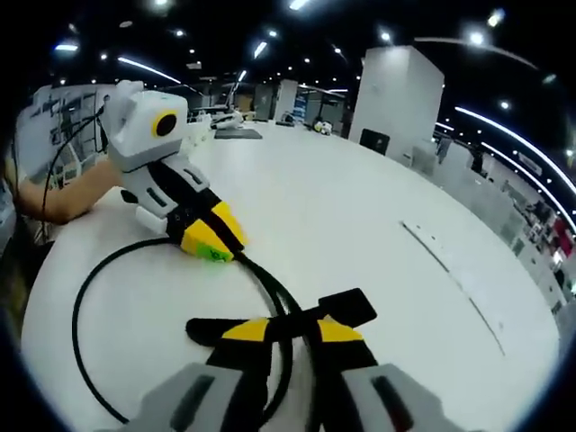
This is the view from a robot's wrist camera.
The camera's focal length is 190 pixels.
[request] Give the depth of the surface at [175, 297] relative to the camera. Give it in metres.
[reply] 0.122
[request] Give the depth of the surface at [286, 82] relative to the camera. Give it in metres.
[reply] 4.578
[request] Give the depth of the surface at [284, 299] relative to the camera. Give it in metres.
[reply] 0.140
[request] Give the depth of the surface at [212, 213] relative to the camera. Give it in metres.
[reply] 0.163
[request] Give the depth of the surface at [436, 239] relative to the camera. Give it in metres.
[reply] 0.254
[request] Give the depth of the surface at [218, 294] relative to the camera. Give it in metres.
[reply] 0.133
